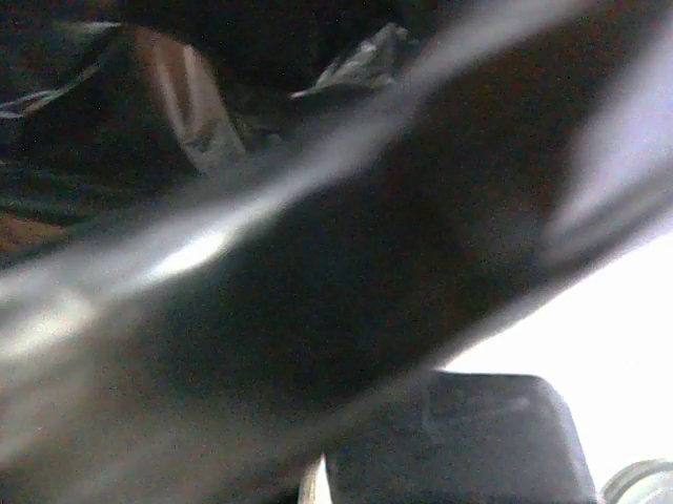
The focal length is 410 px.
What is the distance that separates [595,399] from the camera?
283 millimetres

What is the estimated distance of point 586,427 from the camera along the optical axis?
0.281 metres

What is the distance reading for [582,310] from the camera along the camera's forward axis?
28.9cm

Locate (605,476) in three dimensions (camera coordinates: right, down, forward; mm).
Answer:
(177, 154, 277)

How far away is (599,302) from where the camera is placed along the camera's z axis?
0.950 ft

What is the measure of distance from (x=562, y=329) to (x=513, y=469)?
0.297 m

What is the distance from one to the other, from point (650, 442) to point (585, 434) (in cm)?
4.4

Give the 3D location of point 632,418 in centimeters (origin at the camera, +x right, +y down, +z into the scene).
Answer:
(19.8, 11.6, 28.1)

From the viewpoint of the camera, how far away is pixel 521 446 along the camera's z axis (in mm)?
30

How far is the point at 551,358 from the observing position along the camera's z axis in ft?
0.939

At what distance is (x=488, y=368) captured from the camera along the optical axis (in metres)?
0.287

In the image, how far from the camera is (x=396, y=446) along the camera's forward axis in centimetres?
3.0

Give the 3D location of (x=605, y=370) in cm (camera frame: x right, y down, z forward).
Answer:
(18.1, 8.4, 28.5)

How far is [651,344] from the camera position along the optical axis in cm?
28.6
